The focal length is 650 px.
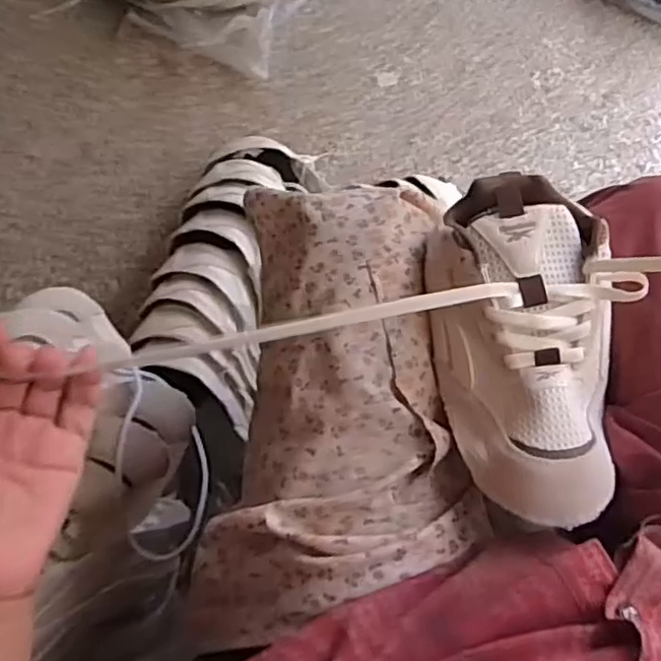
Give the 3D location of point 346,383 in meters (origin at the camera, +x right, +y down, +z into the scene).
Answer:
(0.015, 0.027, 0.401)

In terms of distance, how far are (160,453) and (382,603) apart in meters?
0.296

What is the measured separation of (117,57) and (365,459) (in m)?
0.919

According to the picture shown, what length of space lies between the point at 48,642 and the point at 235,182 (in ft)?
1.582

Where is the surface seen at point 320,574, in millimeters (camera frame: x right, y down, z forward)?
(2, 122, 379)

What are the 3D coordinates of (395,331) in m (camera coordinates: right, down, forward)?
(0.044, -0.002, 0.411)

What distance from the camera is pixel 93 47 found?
1094mm

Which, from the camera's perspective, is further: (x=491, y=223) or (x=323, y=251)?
(x=323, y=251)

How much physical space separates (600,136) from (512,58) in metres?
0.205

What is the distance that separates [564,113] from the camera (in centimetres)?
92.8

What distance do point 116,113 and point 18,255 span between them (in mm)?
243

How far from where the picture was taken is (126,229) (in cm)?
97.3

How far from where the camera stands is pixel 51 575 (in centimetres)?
59.7

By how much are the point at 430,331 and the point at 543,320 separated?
80 mm

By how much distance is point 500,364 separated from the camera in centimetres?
38.2

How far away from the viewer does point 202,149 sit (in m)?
1.019

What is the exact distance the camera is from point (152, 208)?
0.978m

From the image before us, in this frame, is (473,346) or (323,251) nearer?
(473,346)

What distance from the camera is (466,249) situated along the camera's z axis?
385 mm

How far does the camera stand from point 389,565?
1.235 ft
